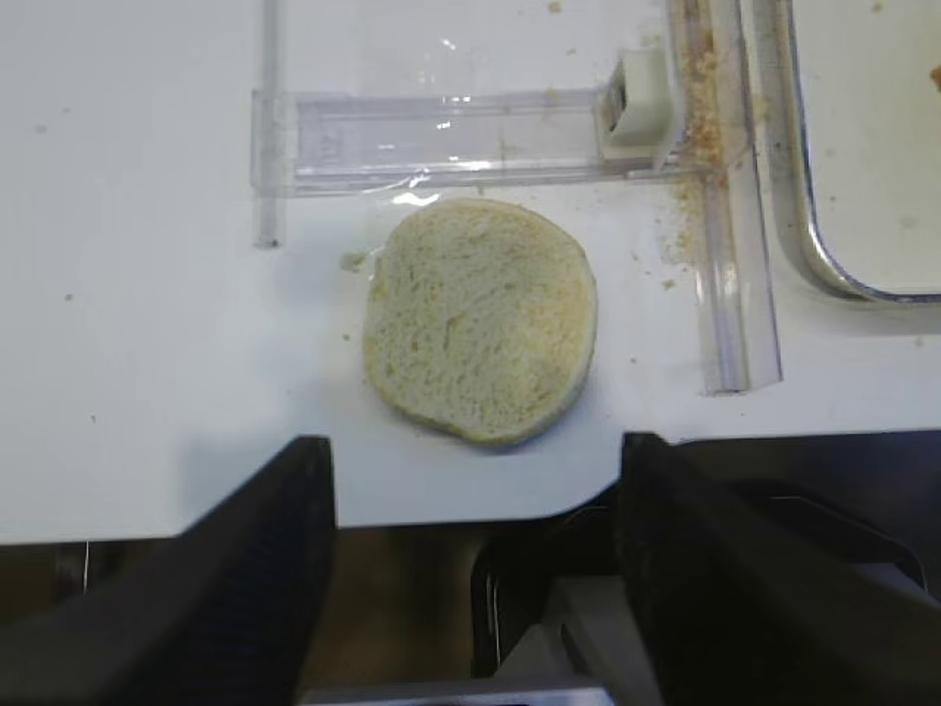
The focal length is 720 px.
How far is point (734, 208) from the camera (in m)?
0.276
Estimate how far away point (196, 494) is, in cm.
25.7
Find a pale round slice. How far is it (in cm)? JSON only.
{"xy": [481, 315], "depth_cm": 25.4}
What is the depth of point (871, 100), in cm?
28.2
